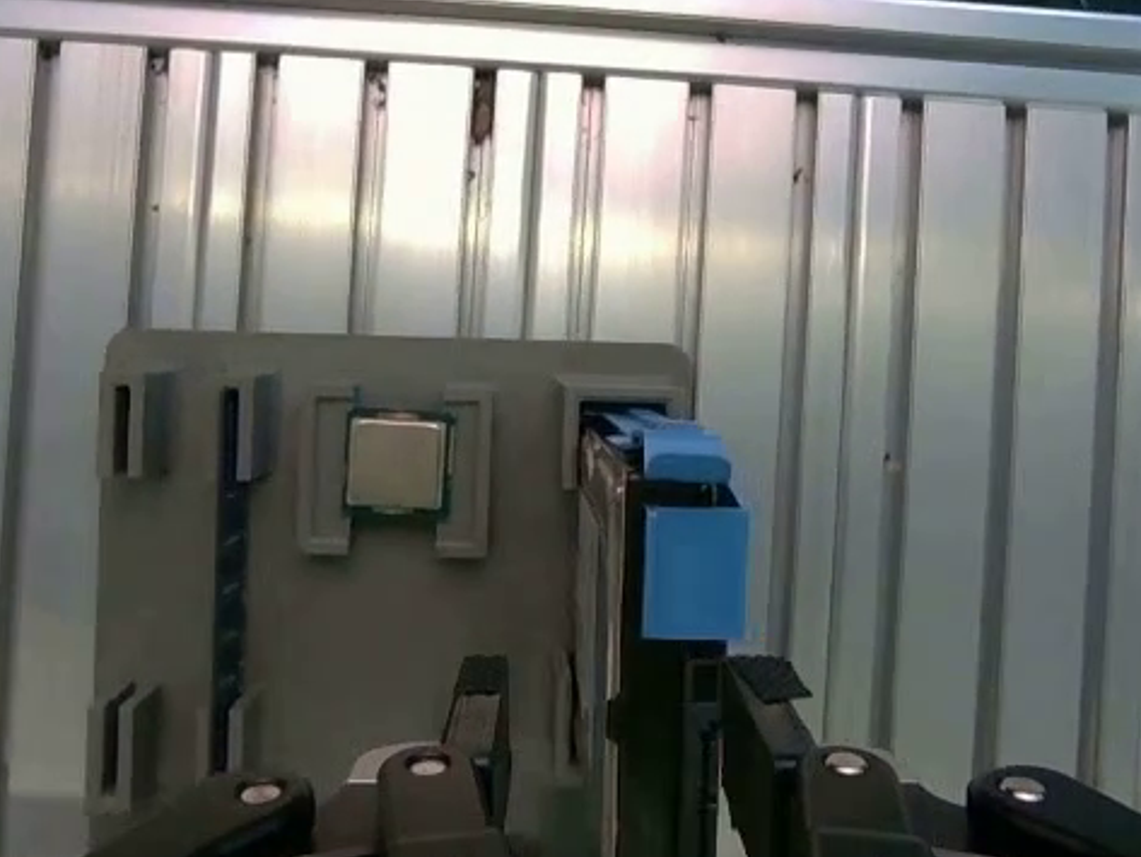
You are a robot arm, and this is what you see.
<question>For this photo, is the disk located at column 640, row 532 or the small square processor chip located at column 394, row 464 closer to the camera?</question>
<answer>the disk</answer>
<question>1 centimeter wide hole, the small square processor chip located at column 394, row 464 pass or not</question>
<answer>no</answer>
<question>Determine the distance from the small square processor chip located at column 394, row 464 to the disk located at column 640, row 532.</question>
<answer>~153 millimeters</answer>
